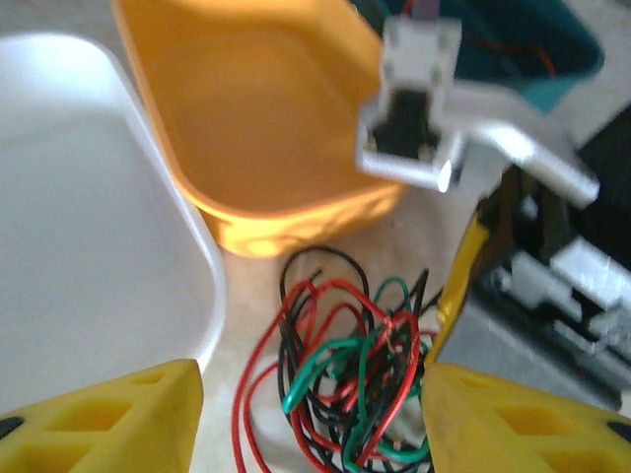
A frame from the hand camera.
### If the white plastic tray at <112, 278> were pushed to the right in the image, would it end up nearer the photo's centre?
yes

### If you ran np.fliplr on the photo, which side would the teal bin at <507, 33> appear on, left or right?
left

